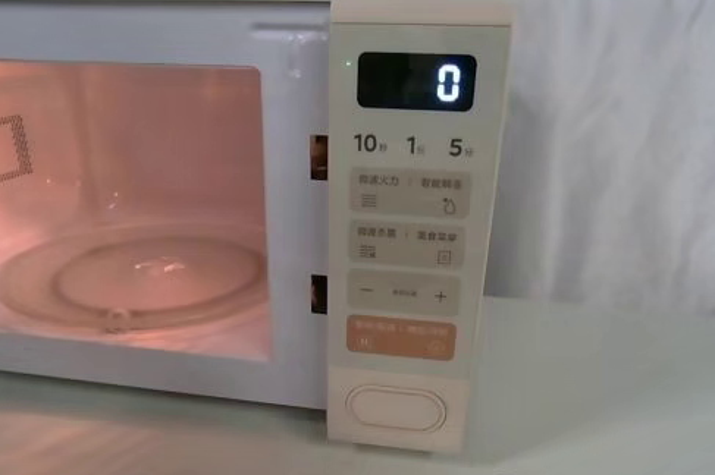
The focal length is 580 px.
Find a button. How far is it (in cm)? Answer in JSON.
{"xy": [388, 412], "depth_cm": 33.3}
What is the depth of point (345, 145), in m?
0.274
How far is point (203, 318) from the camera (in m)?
0.415
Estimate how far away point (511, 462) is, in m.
0.356
